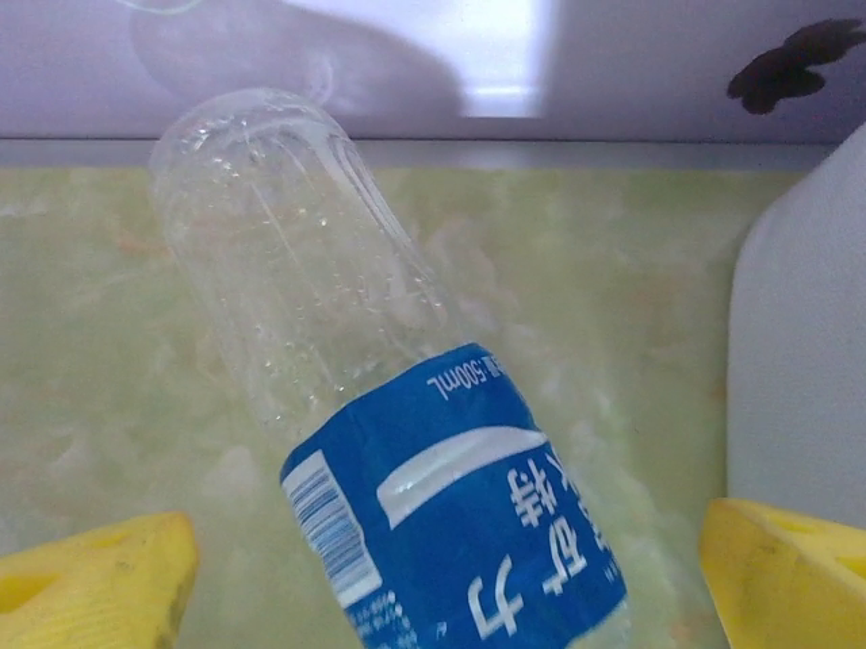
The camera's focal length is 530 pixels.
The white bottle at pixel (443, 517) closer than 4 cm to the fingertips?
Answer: yes
